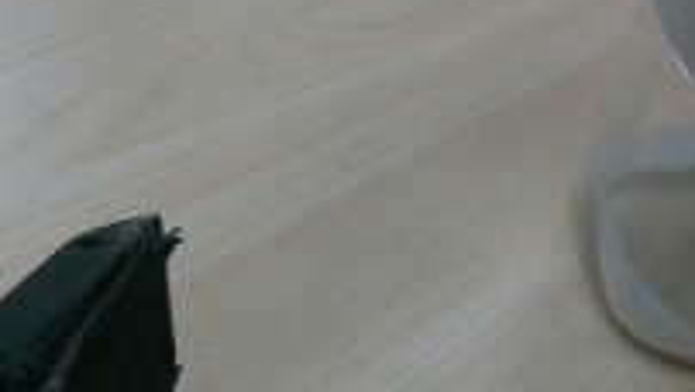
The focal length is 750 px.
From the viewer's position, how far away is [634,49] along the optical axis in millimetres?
232

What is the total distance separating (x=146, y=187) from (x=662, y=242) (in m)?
0.13

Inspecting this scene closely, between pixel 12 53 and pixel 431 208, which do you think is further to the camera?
pixel 12 53

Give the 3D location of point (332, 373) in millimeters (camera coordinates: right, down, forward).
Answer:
(-3, 38, 159)

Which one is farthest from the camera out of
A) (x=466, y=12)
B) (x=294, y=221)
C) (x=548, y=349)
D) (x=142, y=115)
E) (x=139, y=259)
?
(x=466, y=12)

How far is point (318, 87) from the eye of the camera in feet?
0.73

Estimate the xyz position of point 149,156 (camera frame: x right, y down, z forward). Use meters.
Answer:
(-0.053, -0.011, 0.205)

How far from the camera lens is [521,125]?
21.1 cm

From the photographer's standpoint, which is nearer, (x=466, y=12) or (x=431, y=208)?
(x=431, y=208)

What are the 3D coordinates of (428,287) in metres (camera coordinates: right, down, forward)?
(0.019, 0.021, 0.173)

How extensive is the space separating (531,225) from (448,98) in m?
0.05

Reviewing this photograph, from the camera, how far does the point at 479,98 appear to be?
21.9cm

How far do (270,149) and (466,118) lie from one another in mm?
56

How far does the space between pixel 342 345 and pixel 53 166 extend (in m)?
0.10

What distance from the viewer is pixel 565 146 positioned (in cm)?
20.4

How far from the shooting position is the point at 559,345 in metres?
0.16

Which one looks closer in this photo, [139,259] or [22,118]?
[139,259]

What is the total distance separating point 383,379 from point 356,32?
4.90 inches

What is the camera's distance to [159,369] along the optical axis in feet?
0.31

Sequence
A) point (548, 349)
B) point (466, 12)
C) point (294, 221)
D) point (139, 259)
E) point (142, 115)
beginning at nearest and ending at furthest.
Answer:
point (139, 259) < point (548, 349) < point (294, 221) < point (142, 115) < point (466, 12)

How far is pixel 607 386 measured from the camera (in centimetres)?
15.5

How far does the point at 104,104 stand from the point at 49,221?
45mm

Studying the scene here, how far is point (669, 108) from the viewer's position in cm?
21.5
